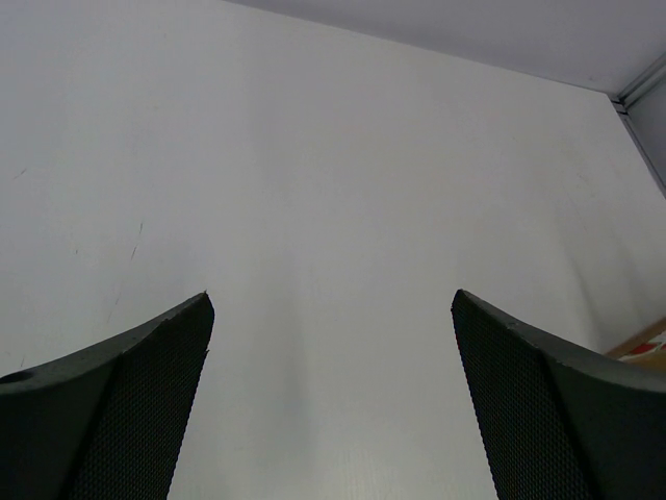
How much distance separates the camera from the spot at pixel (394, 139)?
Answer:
Close to 52.9 centimeters.
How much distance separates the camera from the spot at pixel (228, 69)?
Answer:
Close to 49.6 centimeters.
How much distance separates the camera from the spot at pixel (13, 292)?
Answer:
Close to 31.7 centimeters.
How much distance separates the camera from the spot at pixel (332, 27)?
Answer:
Close to 59.8 centimeters.
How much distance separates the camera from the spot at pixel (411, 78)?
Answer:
Close to 60.0 centimeters.
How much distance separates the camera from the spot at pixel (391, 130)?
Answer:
Close to 53.4 centimeters.
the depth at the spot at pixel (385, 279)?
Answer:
It's 42.6 centimeters away.
